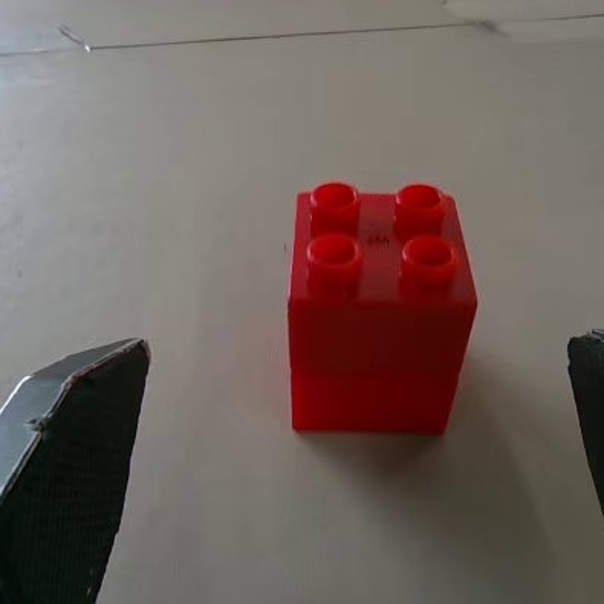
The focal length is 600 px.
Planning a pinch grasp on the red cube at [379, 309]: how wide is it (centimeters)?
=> My estimate is 3.2cm.
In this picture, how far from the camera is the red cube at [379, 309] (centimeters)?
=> About 10.5cm from the camera.
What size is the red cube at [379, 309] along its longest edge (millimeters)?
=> 49mm end to end.
